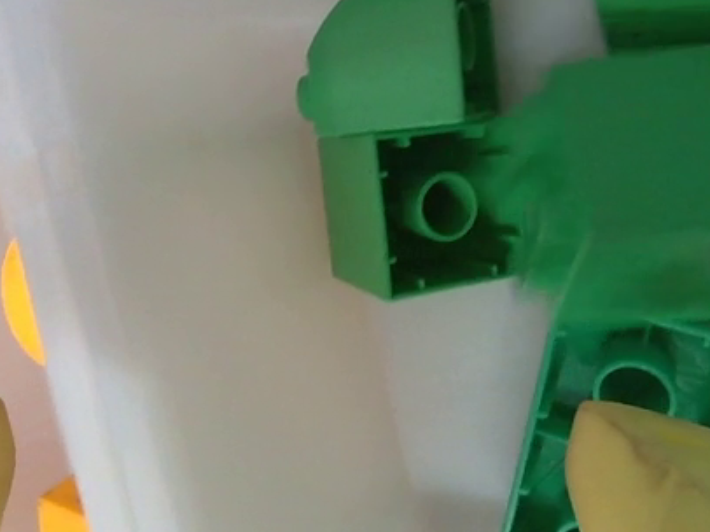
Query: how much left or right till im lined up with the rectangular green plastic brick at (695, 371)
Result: 6.6 cm right, more or less.
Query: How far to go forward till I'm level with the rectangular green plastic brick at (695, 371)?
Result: Around 1.8 cm to go.
